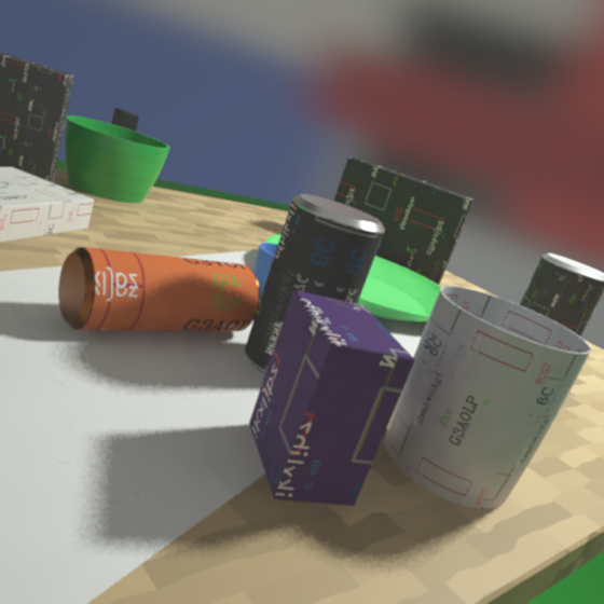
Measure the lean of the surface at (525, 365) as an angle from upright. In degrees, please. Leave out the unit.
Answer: 0
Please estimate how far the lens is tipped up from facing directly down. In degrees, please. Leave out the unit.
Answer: 73
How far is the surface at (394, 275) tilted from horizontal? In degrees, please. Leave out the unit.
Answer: 29
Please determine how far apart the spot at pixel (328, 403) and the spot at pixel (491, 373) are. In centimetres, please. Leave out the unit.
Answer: 9.5
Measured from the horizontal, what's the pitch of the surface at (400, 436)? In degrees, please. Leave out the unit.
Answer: 86
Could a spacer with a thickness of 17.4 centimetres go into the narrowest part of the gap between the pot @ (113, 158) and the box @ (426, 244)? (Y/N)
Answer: Y
